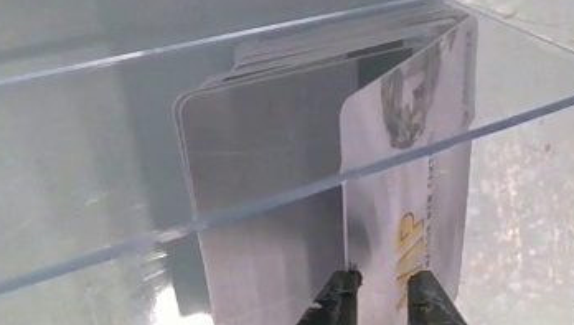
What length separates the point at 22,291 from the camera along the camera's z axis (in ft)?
0.524

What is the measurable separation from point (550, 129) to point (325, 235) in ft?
0.306

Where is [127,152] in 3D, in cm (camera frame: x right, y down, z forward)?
(-3.2, -0.2, 15.5)

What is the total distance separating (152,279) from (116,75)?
0.169 ft

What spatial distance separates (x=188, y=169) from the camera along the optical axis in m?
0.159

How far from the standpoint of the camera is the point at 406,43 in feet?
0.501

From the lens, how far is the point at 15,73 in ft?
0.458

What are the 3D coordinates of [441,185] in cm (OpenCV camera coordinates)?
(3.8, 0.6, 17.1)

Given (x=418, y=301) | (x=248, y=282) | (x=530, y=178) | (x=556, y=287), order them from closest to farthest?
(x=418, y=301) < (x=248, y=282) < (x=530, y=178) < (x=556, y=287)

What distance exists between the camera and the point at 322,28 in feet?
0.528

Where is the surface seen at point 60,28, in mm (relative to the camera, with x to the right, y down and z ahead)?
(-41, -24, 139)

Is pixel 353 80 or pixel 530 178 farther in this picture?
pixel 530 178

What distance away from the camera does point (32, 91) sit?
142mm

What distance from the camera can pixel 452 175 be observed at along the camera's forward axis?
17.8cm

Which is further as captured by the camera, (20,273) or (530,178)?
(530,178)

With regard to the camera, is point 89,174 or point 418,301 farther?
point 89,174

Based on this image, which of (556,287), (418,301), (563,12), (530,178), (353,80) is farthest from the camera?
(556,287)

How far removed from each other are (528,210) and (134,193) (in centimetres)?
12.7

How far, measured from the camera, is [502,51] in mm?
186

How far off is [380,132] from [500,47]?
0.064 meters

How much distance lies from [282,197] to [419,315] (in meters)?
0.045

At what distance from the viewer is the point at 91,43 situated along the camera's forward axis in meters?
0.142

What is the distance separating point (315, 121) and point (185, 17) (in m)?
0.033
